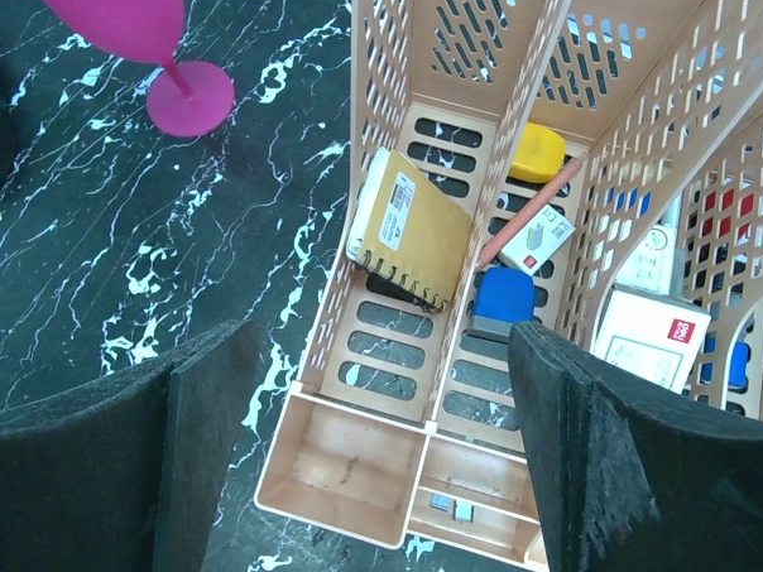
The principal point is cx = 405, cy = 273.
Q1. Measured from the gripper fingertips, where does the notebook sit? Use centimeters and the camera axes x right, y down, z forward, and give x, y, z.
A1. (1.0, -4.2, 18.6)

